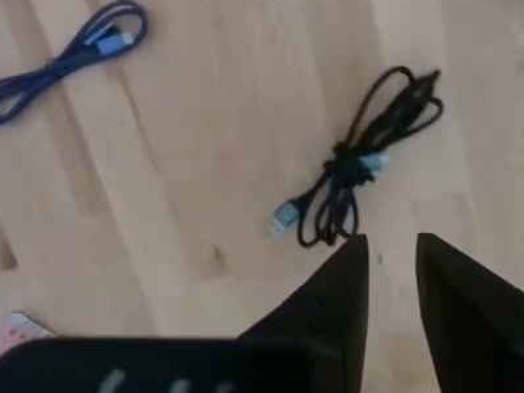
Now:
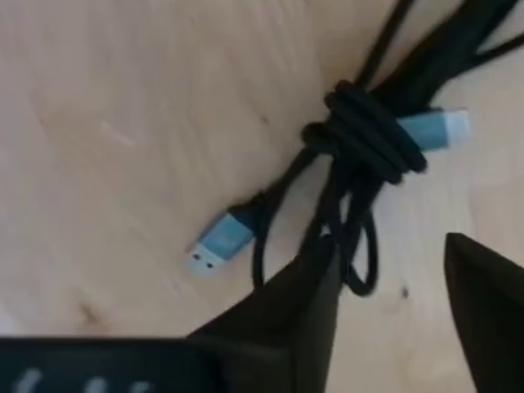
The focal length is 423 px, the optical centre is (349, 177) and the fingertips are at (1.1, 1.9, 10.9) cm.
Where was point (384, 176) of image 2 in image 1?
[356, 182]
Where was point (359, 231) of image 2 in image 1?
[343, 204]
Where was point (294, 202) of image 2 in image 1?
[318, 198]
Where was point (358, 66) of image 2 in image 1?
[346, 133]
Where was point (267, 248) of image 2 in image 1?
[304, 223]
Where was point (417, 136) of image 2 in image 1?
[367, 164]
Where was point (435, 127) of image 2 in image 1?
[375, 160]
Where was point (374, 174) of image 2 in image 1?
[352, 181]
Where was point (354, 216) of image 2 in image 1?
[344, 199]
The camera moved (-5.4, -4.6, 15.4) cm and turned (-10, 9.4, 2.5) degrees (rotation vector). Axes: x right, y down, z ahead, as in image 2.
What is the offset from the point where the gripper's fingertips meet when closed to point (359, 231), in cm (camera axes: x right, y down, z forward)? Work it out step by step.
Match in image 1: (343, 204)
Lens distortion: small
With the camera's turn undone = (343, 204) rotated by (10, -9.4, -2.5) degrees = (272, 131)
Disparity in y = 131 - 231 = -100 px
Pixels from centre = 131 - 177 = -46 px
Depth = (focal length * move down - pixels from centre * move ahead) / disparity = (423 * (-4.6) - (-46) * 15.4) / (-100) = (-1945.8 - (-708.4)) / (-100) = -1237.4 / (-100) = 12.4 cm
Right of the camera = (x - centre x) * depth / focal length = (359 - 349) * 12.4 / 423 = 0.3 cm
Down from the camera = (y - centre y) * depth / focal length = (231 - 177) * 12.4 / 423 = 1.6 cm
From the fingertips = (right, down, depth) - fingertips = (0.3, 1.6, 12.4) - (1.1, 1.9, 10.9) = (-0.8, -0.3, 1.5) cm
Would closing now pinch that exact spot? maybe
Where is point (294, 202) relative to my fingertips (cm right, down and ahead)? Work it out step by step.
Match in image 1: (318, 198)
Lens distortion: small
With the camera's turn undone = (318, 198) rotated by (10, -9.4, -2.5) degrees = (245, 126)
Disparity in y = 126 - 202 = -76 px
Pixels from centre = 126 - 177 = -51 px
Depth = (focal length * move down - pixels from centre * move ahead) / disparity = (423 * (-4.6) - (-51) * 15.4) / (-76) = (-1945.8 - (-785.4)) / (-76) = -1160.4 / (-76) = 15.3 cm
Right of the camera = (x - centre x) * depth / focal length = (294 - 349) * 15.3 / 423 = -2.0 cm
Down from the camera = (y - centre y) * depth / focal length = (202 - 177) * 15.3 / 423 = 0.9 cm
From the fingertips = (right, down, depth) - fingertips = (-2.0, 0.9, 15.3) - (1.1, 1.9, 10.9) = (-3.1, -1.0, 4.4) cm
Would closing now pinch that exact spot? no
